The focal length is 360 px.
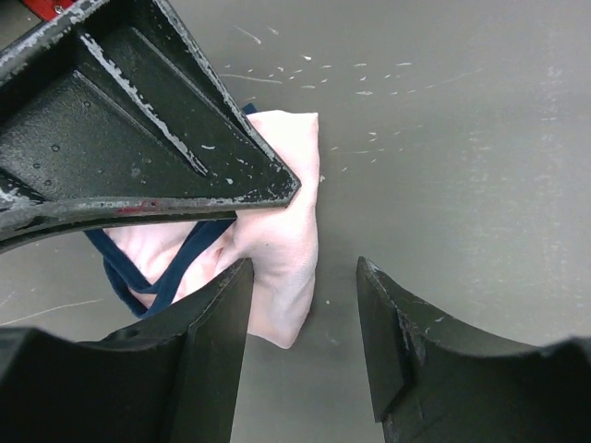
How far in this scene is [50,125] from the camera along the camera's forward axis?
0.086m

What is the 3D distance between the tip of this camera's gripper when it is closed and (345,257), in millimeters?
21

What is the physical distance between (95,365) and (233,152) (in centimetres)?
8.1

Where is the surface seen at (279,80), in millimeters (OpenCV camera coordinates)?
(-10, -67, 170)

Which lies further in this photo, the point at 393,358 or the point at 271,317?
the point at 271,317

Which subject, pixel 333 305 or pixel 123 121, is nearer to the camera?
pixel 123 121

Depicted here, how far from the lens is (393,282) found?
0.113 metres

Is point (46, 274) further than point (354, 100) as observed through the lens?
Yes

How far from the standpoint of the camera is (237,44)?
0.178 meters

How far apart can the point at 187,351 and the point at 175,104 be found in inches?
2.74

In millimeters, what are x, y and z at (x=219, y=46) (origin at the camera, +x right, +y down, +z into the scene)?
(-41, -89, 181)

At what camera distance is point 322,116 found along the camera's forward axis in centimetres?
16.2

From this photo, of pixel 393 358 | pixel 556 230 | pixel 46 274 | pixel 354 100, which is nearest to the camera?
pixel 393 358

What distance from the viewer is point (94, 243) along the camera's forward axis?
184 millimetres

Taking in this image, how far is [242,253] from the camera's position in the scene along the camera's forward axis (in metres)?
0.149

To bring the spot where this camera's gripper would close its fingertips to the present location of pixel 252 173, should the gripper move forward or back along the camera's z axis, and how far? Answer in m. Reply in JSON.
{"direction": "back", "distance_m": 0.029}

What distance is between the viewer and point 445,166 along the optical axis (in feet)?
0.476

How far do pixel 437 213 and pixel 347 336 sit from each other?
0.064 metres

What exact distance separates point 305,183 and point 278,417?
109mm

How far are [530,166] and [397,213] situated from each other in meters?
0.052

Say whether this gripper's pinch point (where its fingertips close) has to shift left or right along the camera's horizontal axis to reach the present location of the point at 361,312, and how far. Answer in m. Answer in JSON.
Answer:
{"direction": "right", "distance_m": 0.022}

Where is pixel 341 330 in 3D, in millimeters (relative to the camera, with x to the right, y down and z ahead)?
(18, 47, 157)

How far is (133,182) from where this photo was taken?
0.097 metres

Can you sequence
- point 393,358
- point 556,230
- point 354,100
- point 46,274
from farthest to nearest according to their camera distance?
point 46,274
point 354,100
point 556,230
point 393,358

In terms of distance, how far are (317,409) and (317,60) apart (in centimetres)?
15.7

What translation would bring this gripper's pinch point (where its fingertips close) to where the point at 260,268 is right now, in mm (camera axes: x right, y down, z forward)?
(-17, 0, -2)

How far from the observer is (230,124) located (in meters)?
0.115
